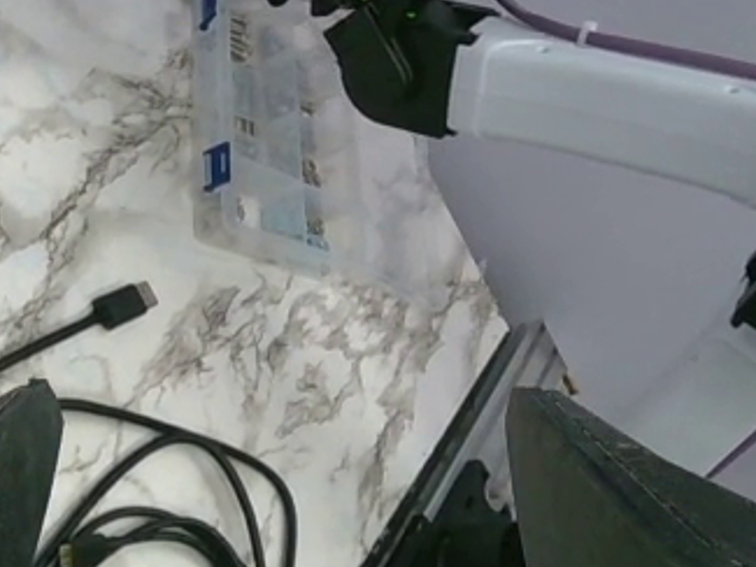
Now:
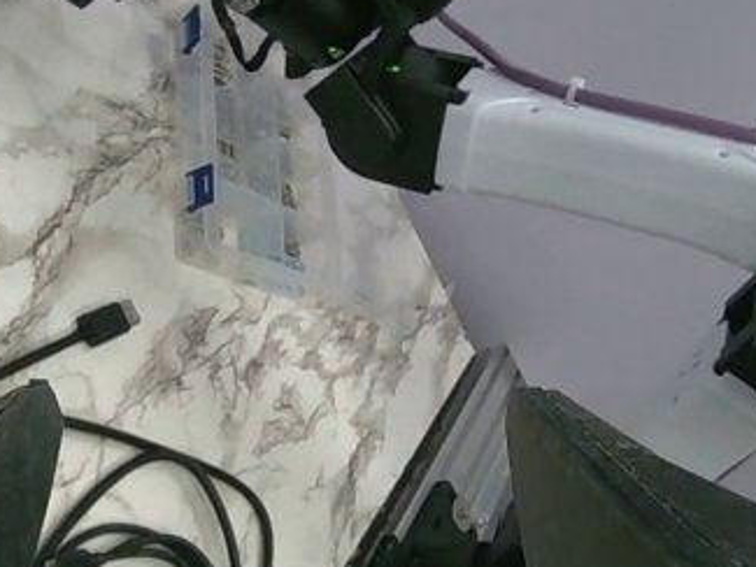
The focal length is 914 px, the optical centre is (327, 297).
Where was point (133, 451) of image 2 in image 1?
[151, 434]
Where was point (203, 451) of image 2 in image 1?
[224, 433]
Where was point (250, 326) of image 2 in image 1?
[272, 306]
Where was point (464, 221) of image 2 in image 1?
[495, 192]
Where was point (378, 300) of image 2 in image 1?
[406, 278]
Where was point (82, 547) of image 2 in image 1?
[99, 531]
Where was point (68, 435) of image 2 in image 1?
[81, 423]
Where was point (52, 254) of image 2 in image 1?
[66, 236]
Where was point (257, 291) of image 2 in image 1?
[279, 270]
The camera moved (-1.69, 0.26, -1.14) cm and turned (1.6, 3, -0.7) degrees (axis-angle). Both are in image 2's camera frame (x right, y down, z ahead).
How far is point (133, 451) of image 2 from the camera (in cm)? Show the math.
Same point in image 1: (151, 434)
Lens distortion: small
With the camera's turn undone = (151, 434) rotated by (-1.6, -3, 0.7) degrees = (98, 459)
Parallax in x = 98 - 133 = -35 px
Pixels from centre = 98 - 327 = -229 px
Depth = (focal length × move right - pixels from centre × move ahead) / parallax = (914 × (-1.69) - (-229) × (-1.14)) / (-35) = (-1544.66 - 261.06) / (-35) = -1805.72 / (-35) = 51.6 cm
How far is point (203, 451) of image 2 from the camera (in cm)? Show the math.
Same point in image 1: (224, 433)
Lens distortion: small
With the camera's turn undone = (224, 433) rotated by (-1.6, -3, 0.7) degrees = (173, 459)
Parallax in x = 173 - 203 = -30 px
Pixels from centre = 173 - 327 = -154 px
Depth = (focal length × move right - pixels from centre × move ahead) / parallax = (914 × (-1.69) - (-154) × (-1.14)) / (-30) = (-1544.66 - 175.56) / (-30) = -1720.22 / (-30) = 57.3 cm
